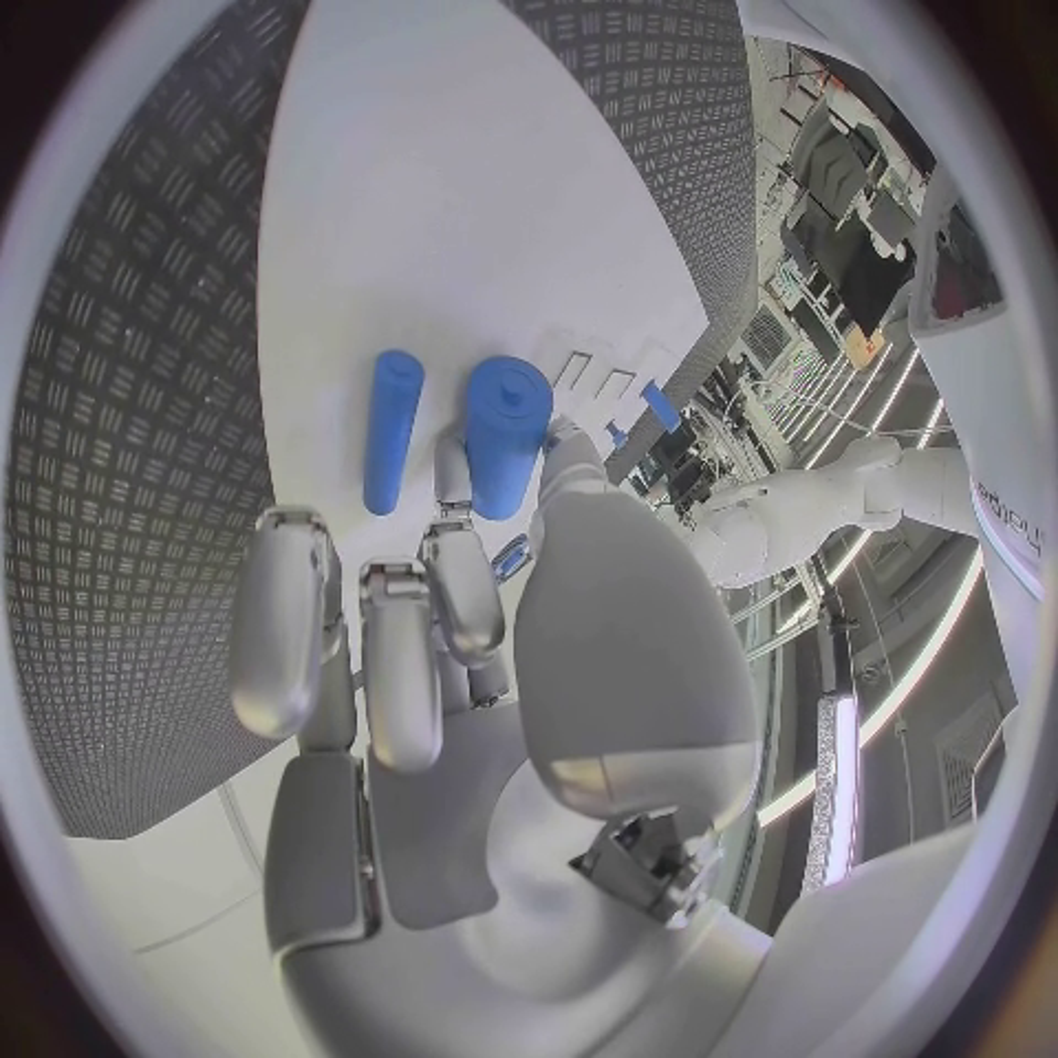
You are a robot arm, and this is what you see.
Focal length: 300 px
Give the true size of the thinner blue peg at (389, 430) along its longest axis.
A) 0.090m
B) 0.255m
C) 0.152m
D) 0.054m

D

